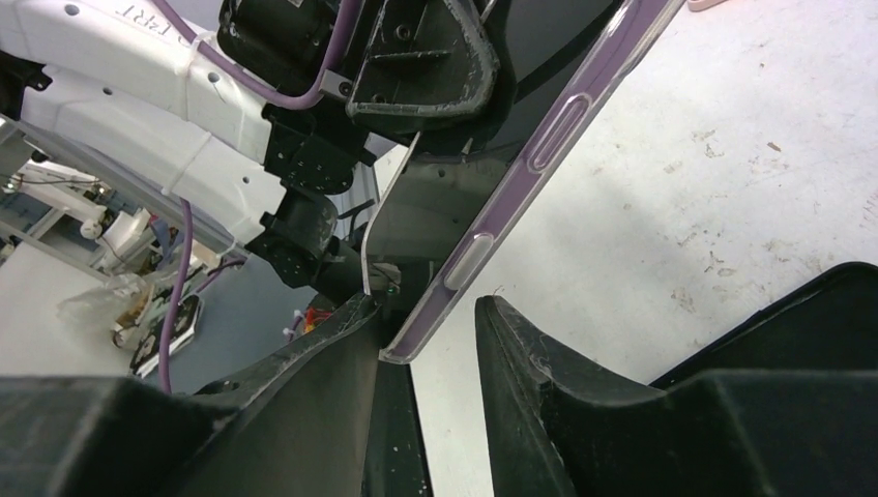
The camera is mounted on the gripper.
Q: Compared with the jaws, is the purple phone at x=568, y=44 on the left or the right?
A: Right
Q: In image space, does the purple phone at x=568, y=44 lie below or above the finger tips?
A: Above
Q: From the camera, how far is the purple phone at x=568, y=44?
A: 106 mm
